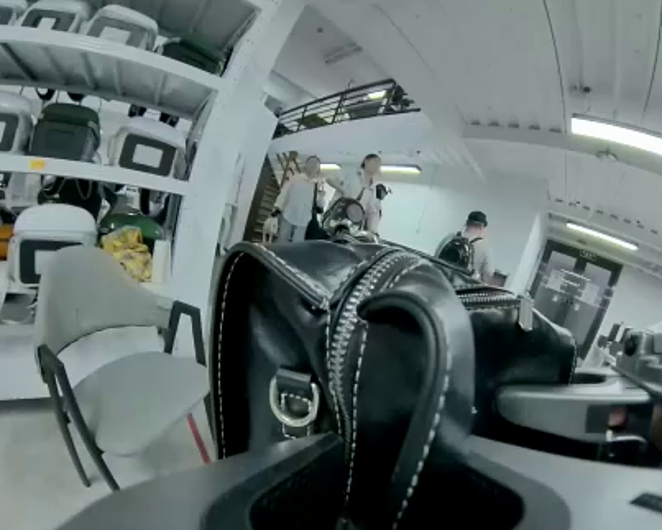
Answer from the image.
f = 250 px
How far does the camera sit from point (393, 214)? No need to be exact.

Estimated at 475 centimeters.

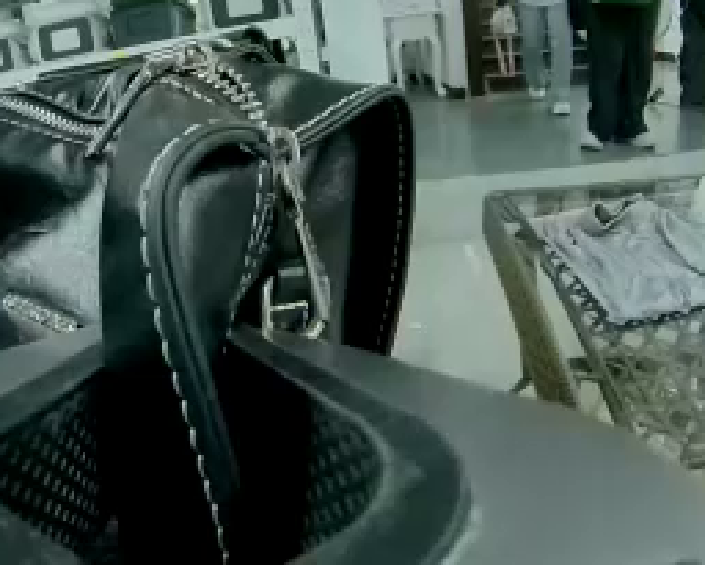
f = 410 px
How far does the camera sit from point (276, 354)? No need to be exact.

Estimated at 11 centimeters.

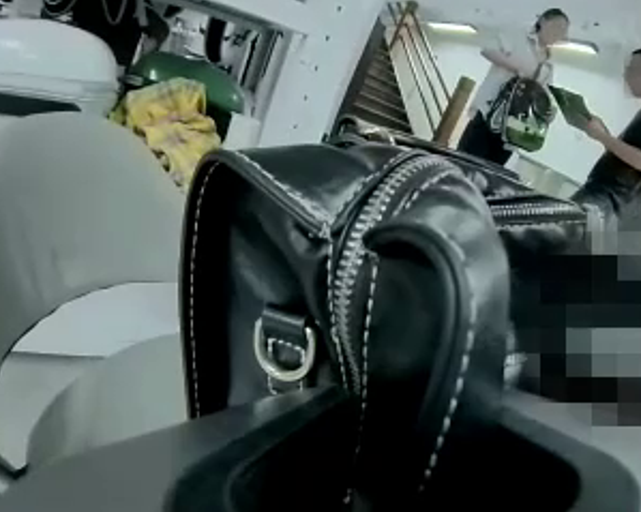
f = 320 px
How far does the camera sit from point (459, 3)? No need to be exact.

Estimated at 381 centimeters.

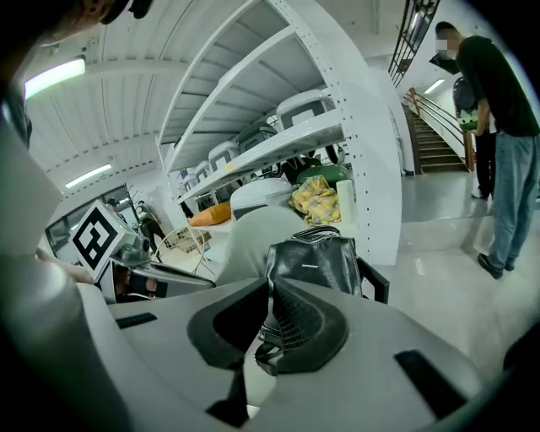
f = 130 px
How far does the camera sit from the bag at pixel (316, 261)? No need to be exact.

Estimated at 30 centimeters.

